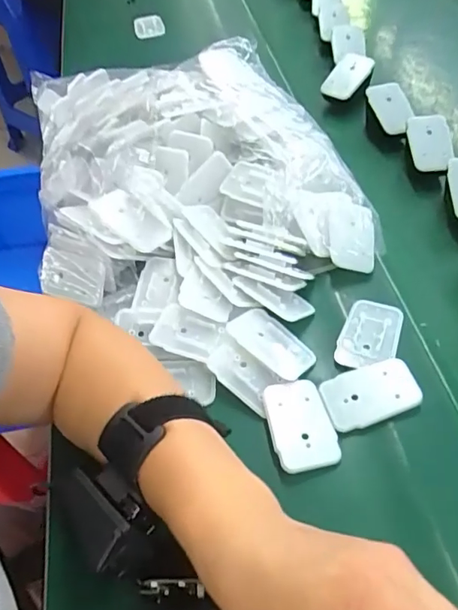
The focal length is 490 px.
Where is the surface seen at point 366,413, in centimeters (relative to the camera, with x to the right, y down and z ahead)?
(9.9, 7.8, 34.0)

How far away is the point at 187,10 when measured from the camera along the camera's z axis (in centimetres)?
88.8

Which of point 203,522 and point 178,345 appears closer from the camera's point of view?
point 203,522

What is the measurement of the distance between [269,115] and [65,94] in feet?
0.744

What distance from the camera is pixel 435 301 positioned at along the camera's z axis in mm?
416

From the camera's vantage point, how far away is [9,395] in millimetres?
307

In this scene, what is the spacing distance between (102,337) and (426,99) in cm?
51.2

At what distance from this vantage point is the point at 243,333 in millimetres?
394

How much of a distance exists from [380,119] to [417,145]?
5.8 cm

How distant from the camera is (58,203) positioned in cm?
46.6

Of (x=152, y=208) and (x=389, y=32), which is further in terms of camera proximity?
(x=389, y=32)

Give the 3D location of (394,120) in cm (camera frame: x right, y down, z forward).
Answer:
(18.1, -20.0, 53.9)

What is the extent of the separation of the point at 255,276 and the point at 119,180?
0.159 meters

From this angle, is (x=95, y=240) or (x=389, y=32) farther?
(x=389, y=32)

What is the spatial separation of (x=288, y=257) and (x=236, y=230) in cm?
5.5

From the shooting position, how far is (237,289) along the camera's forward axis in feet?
1.364

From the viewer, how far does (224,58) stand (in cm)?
55.1

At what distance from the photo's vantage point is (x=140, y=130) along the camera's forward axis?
1.586 feet

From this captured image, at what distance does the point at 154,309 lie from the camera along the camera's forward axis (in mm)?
419

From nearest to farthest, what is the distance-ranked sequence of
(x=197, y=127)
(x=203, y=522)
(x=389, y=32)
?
(x=203, y=522), (x=197, y=127), (x=389, y=32)

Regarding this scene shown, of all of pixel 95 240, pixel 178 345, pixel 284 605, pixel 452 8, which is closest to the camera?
pixel 284 605

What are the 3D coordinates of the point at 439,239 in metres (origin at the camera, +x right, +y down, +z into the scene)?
(0.204, -0.063, 0.466)

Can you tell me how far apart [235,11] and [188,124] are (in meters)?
0.551
